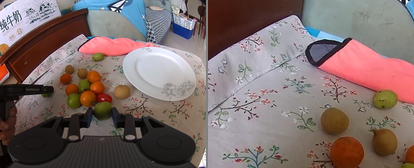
Query: Ranking the surface at 393,67 and the surface at 368,109 by distance from the camera, which comes out farther?
Result: The surface at 393,67 is the farther one.
Query: Ranking the surface at 304,17 and the surface at 387,58 by distance from the camera, which comes out farther?
Result: The surface at 304,17 is the farther one.
Query: So how far away from us is the surface at 343,44 in this picture?
Result: It's 32.5 cm away.
Query: I want to know how far the surface at 293,60 is from the camera.
Result: 34.7 cm, roughly.
